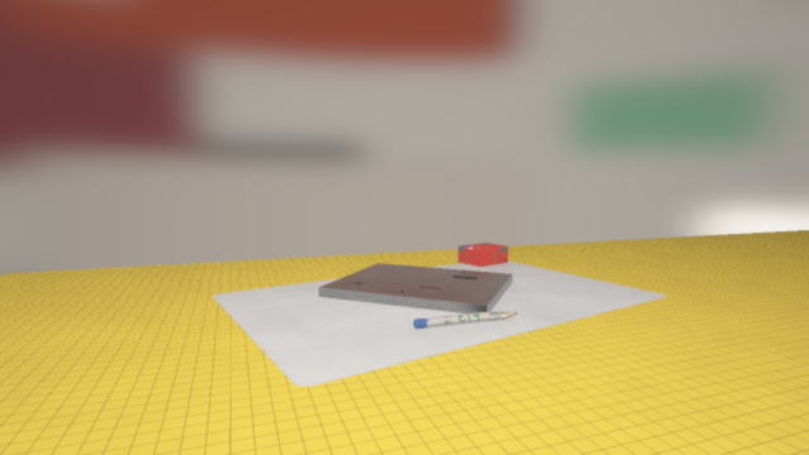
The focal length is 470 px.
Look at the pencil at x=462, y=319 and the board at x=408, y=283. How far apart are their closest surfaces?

~9 mm

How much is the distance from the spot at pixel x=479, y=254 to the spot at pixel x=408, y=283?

~171 mm

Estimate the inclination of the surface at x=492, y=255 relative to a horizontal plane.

~89°

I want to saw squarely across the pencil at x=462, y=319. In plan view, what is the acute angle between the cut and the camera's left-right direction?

~71°

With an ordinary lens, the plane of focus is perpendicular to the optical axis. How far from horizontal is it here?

~84°

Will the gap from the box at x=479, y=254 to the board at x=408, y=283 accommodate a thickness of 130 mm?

No

